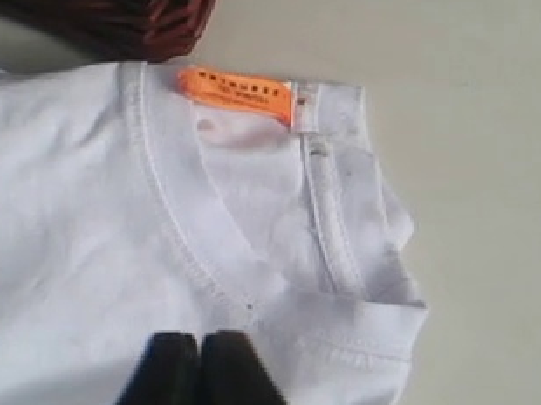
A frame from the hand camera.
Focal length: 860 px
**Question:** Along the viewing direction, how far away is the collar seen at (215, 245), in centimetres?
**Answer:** 30 cm

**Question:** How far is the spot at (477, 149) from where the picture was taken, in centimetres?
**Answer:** 33 cm

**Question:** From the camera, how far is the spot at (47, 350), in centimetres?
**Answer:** 28 cm

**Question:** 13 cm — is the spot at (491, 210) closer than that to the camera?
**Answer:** no

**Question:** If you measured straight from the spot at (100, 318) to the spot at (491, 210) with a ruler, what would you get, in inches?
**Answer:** 6 in

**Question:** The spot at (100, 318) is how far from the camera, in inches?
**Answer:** 11 in

